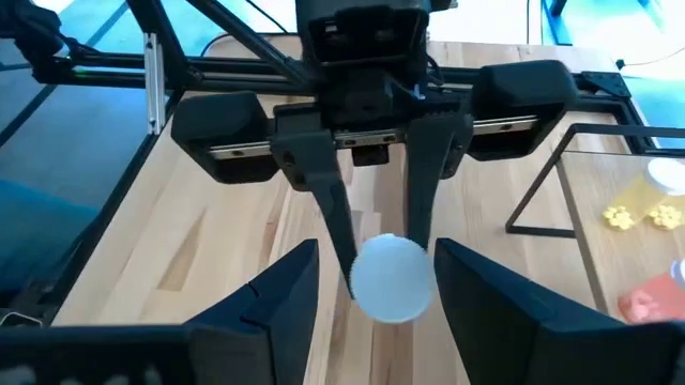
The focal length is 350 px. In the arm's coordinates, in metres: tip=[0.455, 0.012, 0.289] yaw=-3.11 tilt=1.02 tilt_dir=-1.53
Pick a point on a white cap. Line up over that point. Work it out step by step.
White cap: pixel (390, 280)
Going straight down, the gripper lands at: (379, 285)
Gap right in the image ~ 0.004 m
Gap up in the image ~ 0.002 m
Image right, in the arm's axes = (cos(yaw), sin(yaw)) = (cos(-3.11), sin(-3.11)) = (-1.000, -0.032)
Image up, in the arm's axes = (-sin(yaw), cos(yaw)) = (0.032, -1.000)
Move = gap right * image right + gap up * image up = 0.004 * (-1.000, -0.032) + 0.002 * (0.032, -1.000) = (-0.004, -0.002) m
Target = tip + move = (0.455, 0.012) + (-0.004, -0.002) = (0.451, 0.010) m
Distance to move = sqrt((-0.004)**2 + (-0.002)**2) = 0.004 m
Lined up before moving (within 0.02 m)? 0.004 < 0.02, so yes
